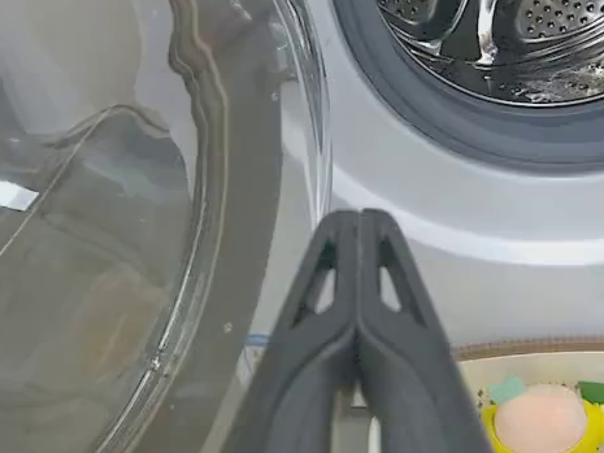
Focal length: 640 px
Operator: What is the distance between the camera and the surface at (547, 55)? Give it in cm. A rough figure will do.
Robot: 79 centimetres
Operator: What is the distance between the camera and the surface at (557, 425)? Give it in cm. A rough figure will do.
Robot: 50 centimetres
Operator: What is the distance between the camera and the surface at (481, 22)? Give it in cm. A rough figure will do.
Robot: 79 centimetres
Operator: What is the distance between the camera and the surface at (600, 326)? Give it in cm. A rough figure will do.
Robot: 55 centimetres
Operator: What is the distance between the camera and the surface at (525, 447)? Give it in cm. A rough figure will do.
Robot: 50 centimetres
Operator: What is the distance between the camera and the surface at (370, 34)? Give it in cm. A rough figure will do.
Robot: 44 centimetres
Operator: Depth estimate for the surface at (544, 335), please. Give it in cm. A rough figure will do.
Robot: 57 centimetres
